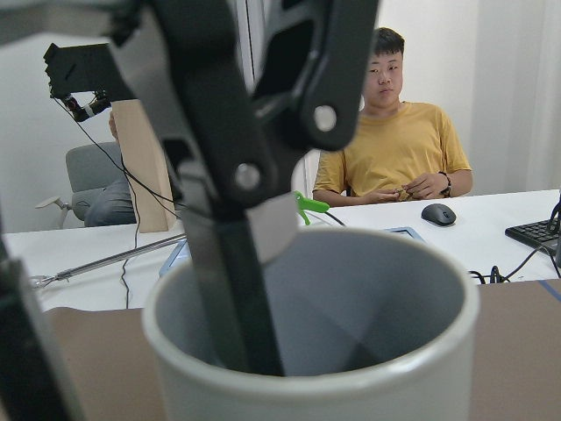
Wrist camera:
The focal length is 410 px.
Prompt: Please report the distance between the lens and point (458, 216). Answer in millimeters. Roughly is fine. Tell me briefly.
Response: I'd estimate 1156 mm.

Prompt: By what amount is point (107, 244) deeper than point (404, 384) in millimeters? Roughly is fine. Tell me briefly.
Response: Looks like 1115 mm.

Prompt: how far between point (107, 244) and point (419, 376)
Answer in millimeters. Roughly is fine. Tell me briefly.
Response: Looks like 1242 mm.

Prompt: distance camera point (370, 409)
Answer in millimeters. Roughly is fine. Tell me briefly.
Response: I'd estimate 84 mm.

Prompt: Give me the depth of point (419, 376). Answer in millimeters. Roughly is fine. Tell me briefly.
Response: I'd say 84 mm.

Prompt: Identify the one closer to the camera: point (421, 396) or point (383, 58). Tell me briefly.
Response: Point (421, 396) is closer.

